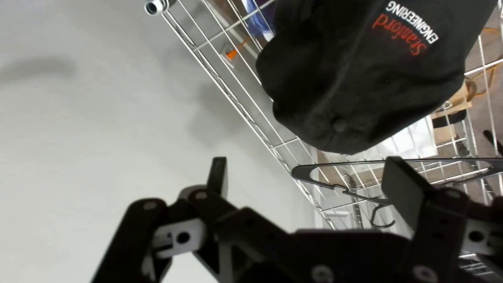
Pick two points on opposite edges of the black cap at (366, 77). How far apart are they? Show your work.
Actual size ≈ 20.6 cm
Opposite edges: (259, 77), (463, 77)
Size in pixels = 463 - 259 = 204 px
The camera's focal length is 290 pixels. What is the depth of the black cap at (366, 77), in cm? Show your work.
Depth = focal length × actual size / size in pixels = 290 × 20.6 / 204 = 29.3 cm
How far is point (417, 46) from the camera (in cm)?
27.6
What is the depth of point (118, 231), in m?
0.10
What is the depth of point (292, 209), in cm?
105.6
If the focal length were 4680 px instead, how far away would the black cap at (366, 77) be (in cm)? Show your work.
Depth = focal length × actual size / size in pixels = 4680 × 20.6 / 204 = 472.6 cm
